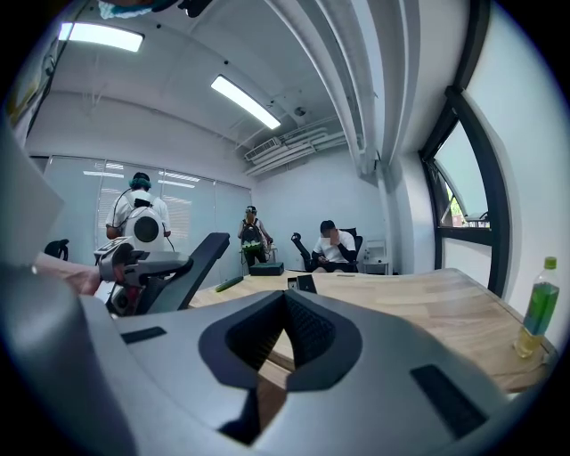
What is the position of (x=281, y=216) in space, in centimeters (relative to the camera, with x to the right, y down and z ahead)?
(-7.8, -21.1, 334.8)

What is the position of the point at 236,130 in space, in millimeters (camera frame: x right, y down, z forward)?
(-1118, -2187, 2627)

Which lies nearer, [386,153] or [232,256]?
[386,153]

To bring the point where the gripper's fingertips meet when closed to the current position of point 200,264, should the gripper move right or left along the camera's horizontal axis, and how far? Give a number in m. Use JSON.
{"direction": "left", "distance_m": 0.118}

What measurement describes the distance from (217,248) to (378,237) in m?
2.673

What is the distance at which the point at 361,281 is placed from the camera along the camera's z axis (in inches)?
25.24

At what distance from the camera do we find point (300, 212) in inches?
120.84

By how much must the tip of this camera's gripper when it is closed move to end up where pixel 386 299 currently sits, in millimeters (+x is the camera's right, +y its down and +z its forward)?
(407, 242, 311)

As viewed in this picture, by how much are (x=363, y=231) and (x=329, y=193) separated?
102.8cm

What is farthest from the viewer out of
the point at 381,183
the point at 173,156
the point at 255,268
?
the point at 173,156

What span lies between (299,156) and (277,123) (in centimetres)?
103.4

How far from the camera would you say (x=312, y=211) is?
2912mm

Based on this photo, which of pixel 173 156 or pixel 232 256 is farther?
pixel 232 256

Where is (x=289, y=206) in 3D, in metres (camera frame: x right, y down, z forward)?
(0.097, -0.465, 3.237)

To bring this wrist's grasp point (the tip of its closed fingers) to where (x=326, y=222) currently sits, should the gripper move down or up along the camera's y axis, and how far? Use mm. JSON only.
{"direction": "up", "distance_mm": 88}

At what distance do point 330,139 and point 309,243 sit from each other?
2.171m

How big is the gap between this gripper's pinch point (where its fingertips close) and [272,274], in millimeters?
902

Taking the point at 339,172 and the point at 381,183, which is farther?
the point at 339,172

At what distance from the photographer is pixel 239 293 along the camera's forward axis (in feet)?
2.202

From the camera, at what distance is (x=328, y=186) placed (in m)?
2.710

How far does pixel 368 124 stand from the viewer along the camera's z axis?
0.963 meters

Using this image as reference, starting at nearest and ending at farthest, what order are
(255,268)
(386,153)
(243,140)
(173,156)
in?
(255,268) < (386,153) < (173,156) < (243,140)

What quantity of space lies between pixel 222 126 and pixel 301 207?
2.570 metres

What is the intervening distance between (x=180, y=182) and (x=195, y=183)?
327 millimetres

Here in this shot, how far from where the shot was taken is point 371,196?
88.37 inches

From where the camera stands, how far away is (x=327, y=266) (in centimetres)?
158.3

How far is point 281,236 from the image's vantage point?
334.6 cm
